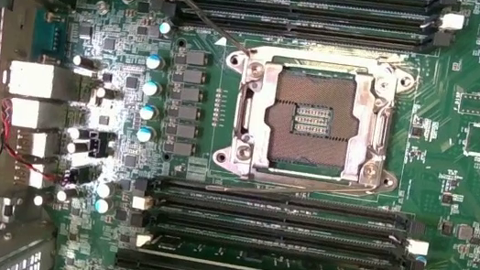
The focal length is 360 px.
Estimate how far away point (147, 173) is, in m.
0.215
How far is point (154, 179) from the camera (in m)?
0.203
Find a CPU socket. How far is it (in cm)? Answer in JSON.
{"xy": [315, 109], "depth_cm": 20.1}
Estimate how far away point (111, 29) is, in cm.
21.4
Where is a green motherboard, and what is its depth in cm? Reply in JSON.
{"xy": [455, 144], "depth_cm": 19.5}
